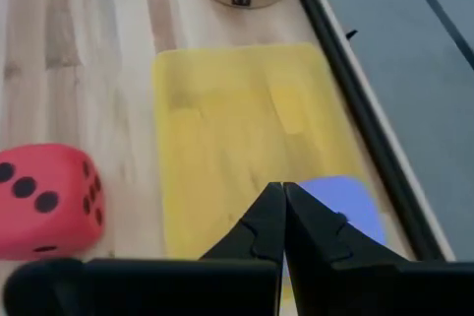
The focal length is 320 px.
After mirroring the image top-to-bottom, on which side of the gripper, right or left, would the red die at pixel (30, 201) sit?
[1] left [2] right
1
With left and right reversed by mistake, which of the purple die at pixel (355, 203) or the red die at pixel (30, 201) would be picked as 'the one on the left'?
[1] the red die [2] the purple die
2
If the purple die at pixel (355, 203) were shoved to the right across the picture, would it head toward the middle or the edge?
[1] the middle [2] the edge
2
